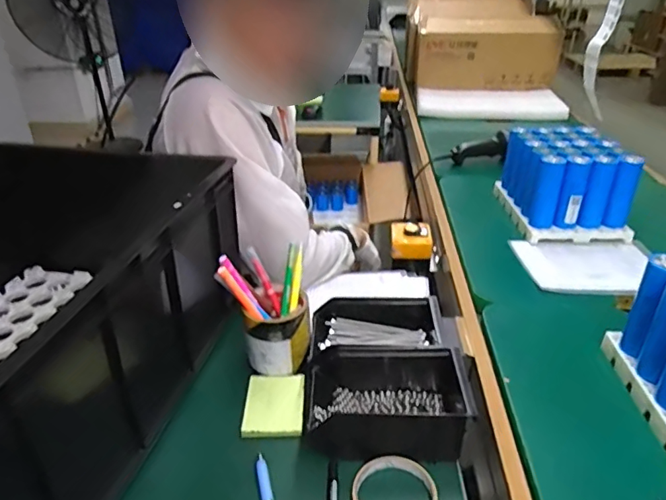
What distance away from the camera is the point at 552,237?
891mm

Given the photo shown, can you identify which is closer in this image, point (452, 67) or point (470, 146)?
point (470, 146)

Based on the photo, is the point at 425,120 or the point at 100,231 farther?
the point at 425,120

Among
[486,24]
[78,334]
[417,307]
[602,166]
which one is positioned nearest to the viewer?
[78,334]

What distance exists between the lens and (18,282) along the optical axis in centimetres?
82.8

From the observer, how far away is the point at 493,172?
49.29 inches

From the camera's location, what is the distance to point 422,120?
5.366 ft

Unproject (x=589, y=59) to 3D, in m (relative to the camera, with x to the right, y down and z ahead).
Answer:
(0.513, -0.381, 1.018)

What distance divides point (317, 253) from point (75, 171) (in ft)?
1.282

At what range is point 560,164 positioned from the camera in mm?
852

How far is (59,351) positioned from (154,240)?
15.5 centimetres

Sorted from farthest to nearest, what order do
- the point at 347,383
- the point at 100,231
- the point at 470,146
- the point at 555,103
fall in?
the point at 555,103 > the point at 470,146 > the point at 100,231 > the point at 347,383

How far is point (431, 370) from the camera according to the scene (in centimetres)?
64.4

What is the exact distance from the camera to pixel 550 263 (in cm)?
83.0

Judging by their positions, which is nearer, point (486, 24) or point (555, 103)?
point (555, 103)

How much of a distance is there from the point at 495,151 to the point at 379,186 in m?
0.493

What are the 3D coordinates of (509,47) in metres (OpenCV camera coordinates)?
(0.608, -0.694, 1.752)

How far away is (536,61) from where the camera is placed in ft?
5.806

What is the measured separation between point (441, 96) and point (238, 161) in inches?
44.45

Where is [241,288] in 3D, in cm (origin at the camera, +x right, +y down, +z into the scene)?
(-11.5, 4.9, 64.0)

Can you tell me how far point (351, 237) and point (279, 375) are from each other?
1.230 feet

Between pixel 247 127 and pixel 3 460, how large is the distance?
0.512m

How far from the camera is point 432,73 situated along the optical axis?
1.796 m
